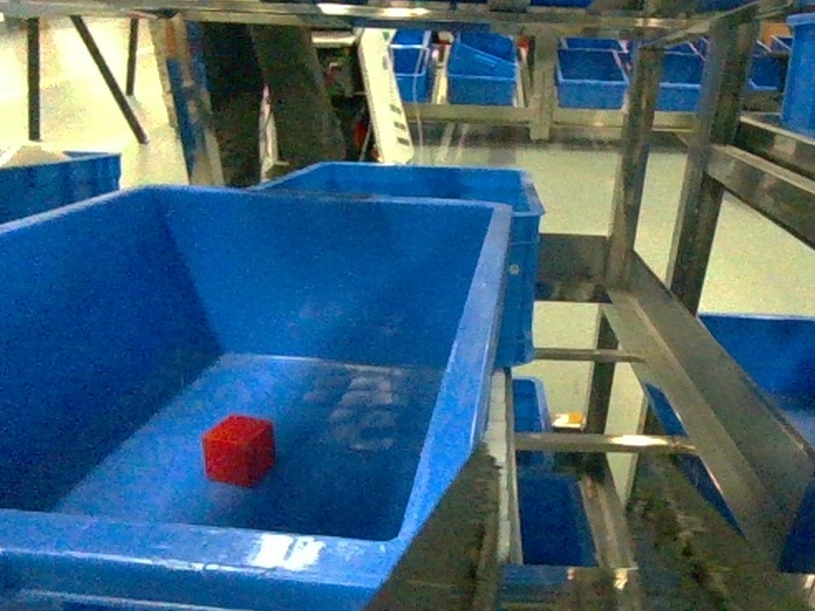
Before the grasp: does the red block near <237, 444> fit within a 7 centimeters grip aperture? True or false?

true

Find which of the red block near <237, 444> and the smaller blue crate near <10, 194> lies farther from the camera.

I'd go with the smaller blue crate.

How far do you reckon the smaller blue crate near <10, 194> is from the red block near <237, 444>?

Straight line: 24.2 inches.

